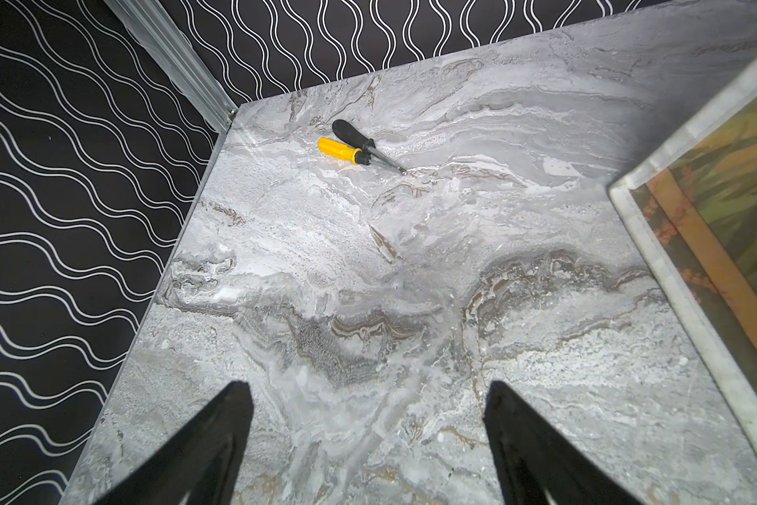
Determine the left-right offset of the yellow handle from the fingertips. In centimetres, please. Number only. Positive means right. -4.9
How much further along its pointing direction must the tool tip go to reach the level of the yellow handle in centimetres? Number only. 31.5
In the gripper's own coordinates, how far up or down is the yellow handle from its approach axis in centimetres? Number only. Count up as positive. 2.4
